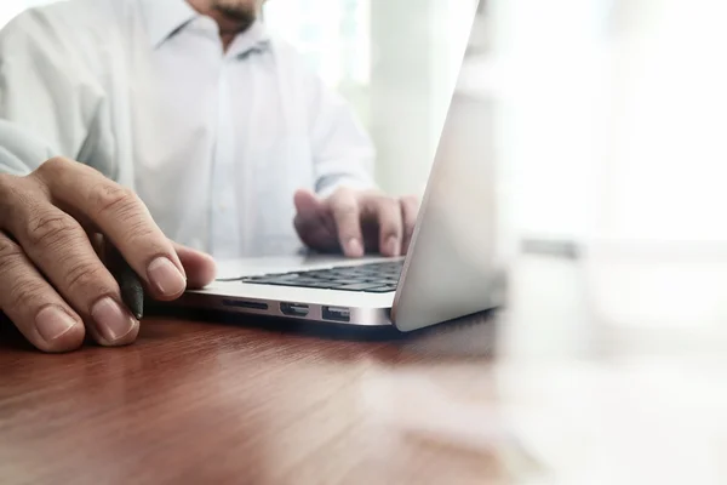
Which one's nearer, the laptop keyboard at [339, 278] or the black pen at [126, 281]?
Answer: the black pen
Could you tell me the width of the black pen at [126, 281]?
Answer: roughly 1.1 cm
